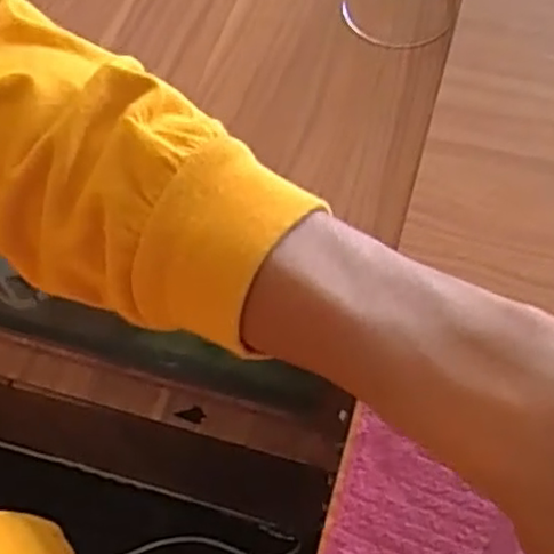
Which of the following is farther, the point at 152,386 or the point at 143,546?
the point at 143,546

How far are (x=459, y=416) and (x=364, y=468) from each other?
239 millimetres

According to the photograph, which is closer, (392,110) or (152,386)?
(392,110)

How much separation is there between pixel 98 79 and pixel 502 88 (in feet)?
1.225

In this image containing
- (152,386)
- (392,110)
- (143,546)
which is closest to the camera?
(392,110)

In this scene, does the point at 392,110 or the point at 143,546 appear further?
the point at 143,546

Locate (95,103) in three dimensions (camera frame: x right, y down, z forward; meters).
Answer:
(-0.058, -0.055, 0.249)

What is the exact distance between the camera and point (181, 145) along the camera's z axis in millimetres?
246

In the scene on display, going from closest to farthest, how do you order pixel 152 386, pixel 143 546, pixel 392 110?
pixel 392 110, pixel 152 386, pixel 143 546

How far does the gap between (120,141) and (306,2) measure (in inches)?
16.67

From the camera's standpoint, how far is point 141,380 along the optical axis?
0.949m

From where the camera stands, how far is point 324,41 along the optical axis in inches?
24.08

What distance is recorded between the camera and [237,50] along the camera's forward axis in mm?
630

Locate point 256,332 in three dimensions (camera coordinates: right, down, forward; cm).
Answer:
(-0.6, 1.7, 23.8)

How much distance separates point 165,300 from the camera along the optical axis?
25.2 cm

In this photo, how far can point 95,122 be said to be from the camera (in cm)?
24.6

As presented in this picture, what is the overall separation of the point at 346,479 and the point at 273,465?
3.257ft

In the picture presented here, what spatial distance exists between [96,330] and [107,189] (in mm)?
753

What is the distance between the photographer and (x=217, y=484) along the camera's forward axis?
4.599ft

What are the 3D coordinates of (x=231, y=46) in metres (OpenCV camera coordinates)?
(-0.037, -0.187, 0.633)

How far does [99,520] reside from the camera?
1.396 meters

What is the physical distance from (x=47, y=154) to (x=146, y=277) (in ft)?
0.161

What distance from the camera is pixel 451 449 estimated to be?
210 mm
